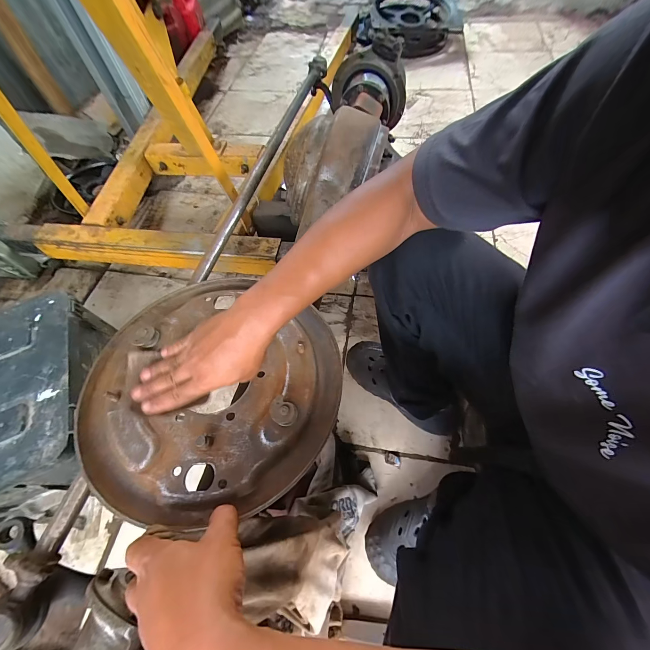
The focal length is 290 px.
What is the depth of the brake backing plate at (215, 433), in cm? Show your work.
Opposite edges: (77, 403), (340, 403)
Real size ~ 31.6 cm
Size in the image = 340 - 77 = 263 px
Depth = focal length * real size / size in the image = 290 * 31.6 / 263 = 34.8 cm
